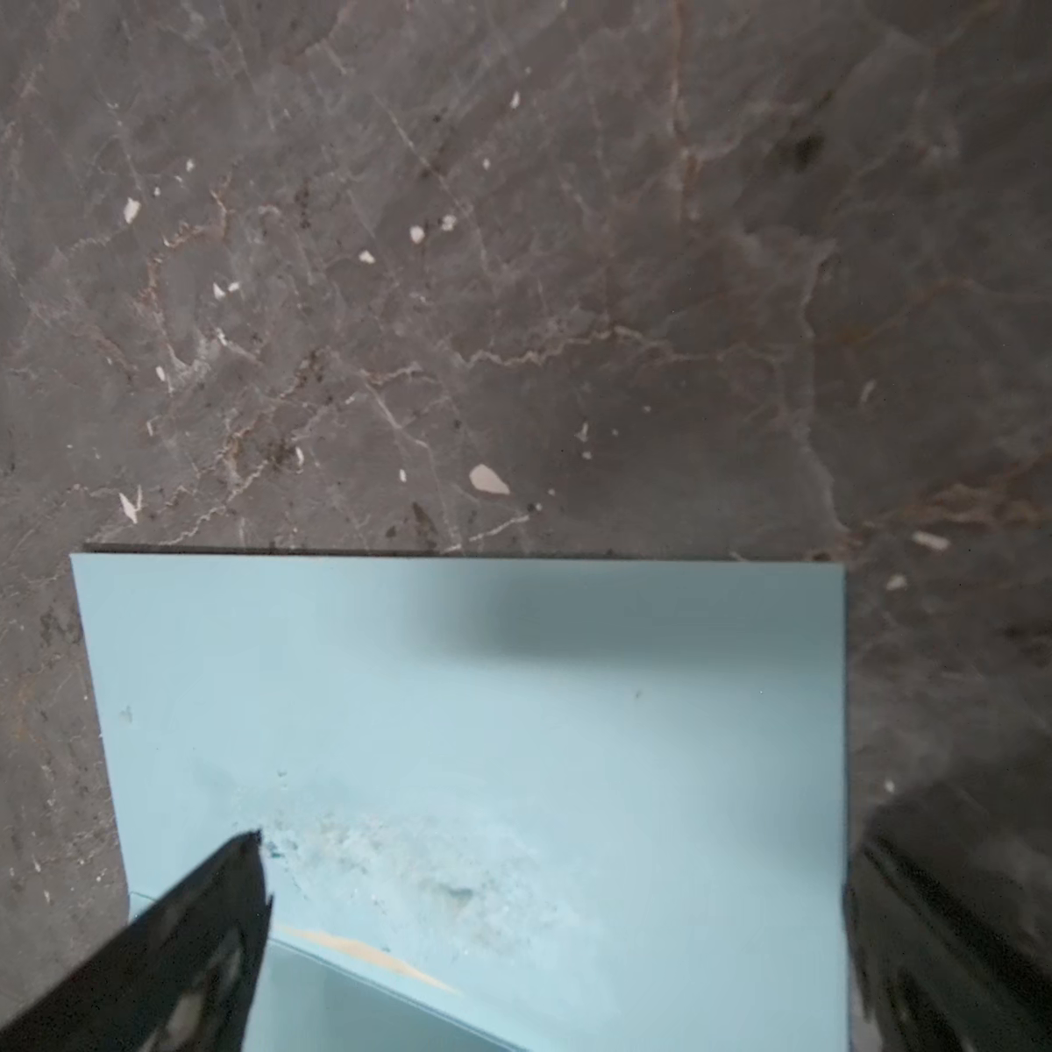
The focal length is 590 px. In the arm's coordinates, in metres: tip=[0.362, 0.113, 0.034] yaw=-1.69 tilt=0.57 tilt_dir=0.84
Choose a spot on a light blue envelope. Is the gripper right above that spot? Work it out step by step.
Light blue envelope: at (529, 757)
Going straight down, the gripper lands at: (607, 785)
Offset right in the picture ≈ -0.017 m
Offset up in the picture ≈ 0.001 m
Picture right, in the arm's axes = (cos(yaw), sin(yaw)) = (cos(-1.69), sin(-1.69)) = (-0.119, -0.993)
Picture up, in the arm's axes = (-sin(yaw), cos(yaw)) = (0.993, -0.119)
Move = offset right × picture right + offset up × picture up = -0.017 × (-0.119, -0.993) + 0.001 × (0.993, -0.119) = (0.003, 0.017) m
Goal = tip + move = (0.362, 0.113) + (0.003, 0.017) = (0.365, 0.130) m
Distance to move = √(0.003² + 0.017²) = 0.017 m
Lined up (within 0.02 m)? 0.017 < 0.02, so yes
